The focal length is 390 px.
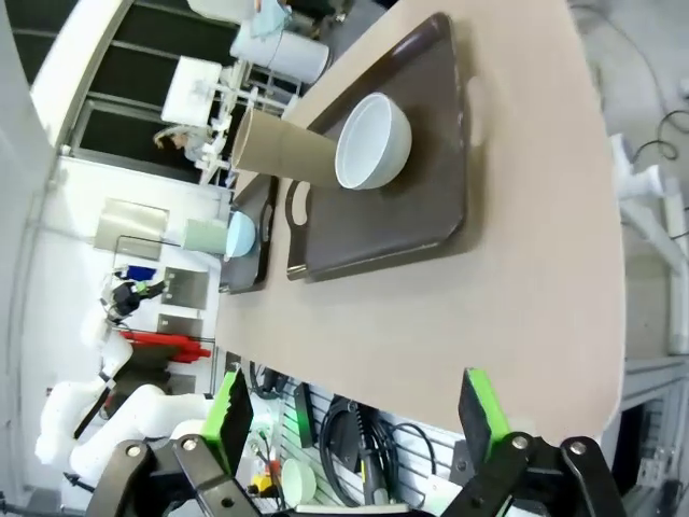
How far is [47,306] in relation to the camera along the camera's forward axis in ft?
10.72

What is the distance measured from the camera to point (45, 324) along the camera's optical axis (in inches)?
127.81

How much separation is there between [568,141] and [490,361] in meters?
0.20

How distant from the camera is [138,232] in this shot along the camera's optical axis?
144.87 inches

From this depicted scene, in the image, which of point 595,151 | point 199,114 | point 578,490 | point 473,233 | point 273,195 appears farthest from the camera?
point 199,114

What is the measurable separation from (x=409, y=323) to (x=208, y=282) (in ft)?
12.59

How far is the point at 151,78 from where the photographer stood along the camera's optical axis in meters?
3.75

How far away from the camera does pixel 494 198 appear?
1.130 ft

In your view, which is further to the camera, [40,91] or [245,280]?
[40,91]

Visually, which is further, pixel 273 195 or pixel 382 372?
pixel 273 195

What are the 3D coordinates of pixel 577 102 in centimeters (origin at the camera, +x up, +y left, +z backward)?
(13.7, -19.8, -25.7)

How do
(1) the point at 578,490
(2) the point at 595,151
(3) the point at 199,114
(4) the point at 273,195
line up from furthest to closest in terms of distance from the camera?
(3) the point at 199,114
(4) the point at 273,195
(2) the point at 595,151
(1) the point at 578,490

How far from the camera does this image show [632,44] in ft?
2.90

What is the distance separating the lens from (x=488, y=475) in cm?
8.3

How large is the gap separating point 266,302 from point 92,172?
3670mm

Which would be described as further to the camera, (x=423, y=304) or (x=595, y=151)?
(x=423, y=304)

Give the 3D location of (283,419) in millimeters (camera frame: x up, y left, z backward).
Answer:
(-400, 139, -998)

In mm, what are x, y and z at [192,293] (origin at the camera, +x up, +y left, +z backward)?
(-241, 1507, -3939)

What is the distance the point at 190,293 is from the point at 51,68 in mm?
3048

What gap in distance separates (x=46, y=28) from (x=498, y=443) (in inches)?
211.71

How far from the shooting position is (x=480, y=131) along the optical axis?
1.201 ft

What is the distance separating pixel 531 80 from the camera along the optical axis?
30.5cm

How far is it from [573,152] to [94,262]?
4165mm
